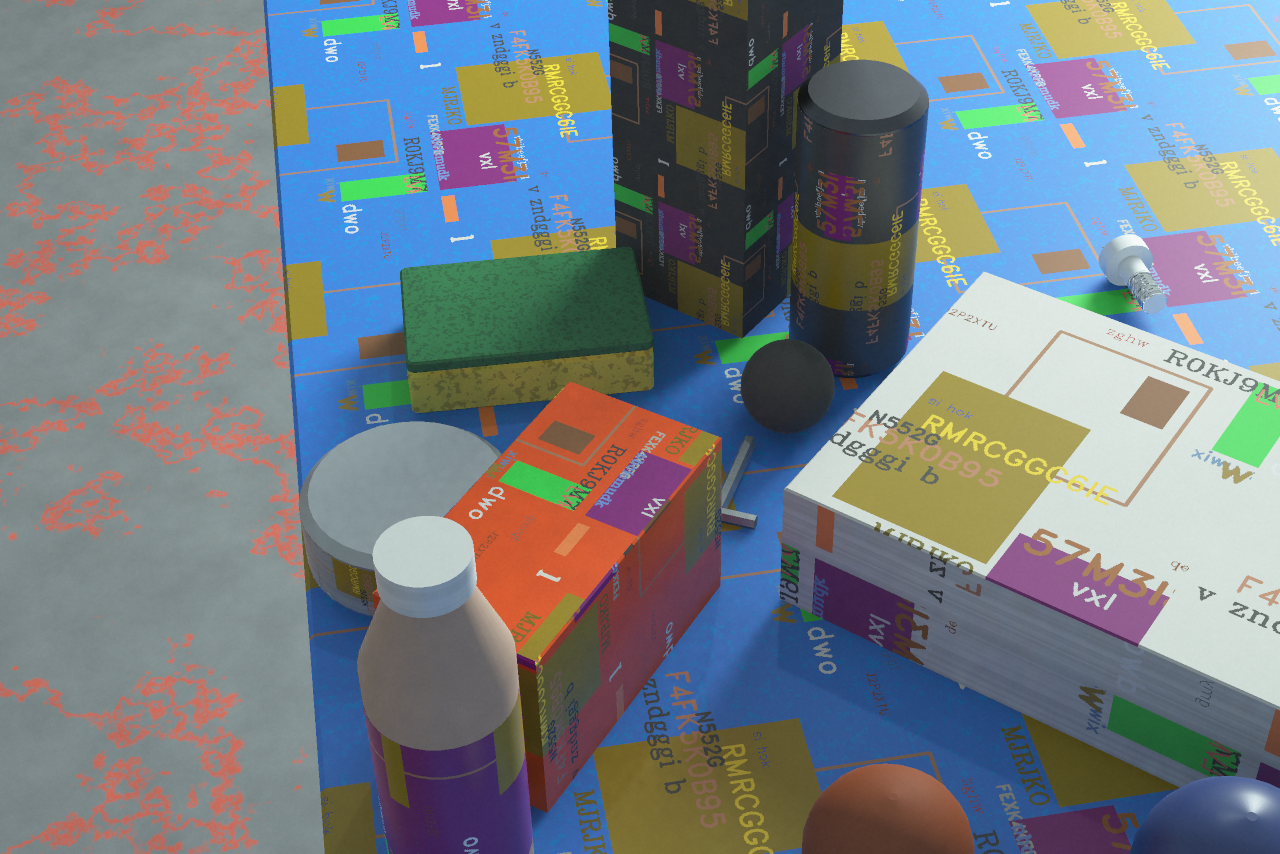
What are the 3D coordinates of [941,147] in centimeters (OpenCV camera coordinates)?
(15.2, -14.1, 103.3)

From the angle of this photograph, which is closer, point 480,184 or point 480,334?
point 480,334

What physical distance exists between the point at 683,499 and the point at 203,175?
5.263 feet

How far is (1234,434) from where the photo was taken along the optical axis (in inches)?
30.69

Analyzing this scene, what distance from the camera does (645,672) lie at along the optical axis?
0.77 m

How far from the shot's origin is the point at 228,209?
2191 millimetres

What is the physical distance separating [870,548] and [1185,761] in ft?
0.44

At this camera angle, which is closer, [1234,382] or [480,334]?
[1234,382]

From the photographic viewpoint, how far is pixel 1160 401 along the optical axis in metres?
0.80

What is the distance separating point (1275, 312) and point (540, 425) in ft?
1.21

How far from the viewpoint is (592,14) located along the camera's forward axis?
3.732 ft

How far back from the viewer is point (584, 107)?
3.502ft

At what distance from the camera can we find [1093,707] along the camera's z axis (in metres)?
0.73

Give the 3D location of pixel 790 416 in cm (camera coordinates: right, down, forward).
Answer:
(6.2, -0.4, 85.2)

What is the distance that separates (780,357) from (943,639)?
0.15 metres

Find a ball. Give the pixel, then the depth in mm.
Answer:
(787,386), 848 mm

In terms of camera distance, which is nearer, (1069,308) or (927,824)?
(927,824)

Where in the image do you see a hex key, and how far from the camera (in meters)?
(733, 484), 0.845 meters

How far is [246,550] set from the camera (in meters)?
1.80
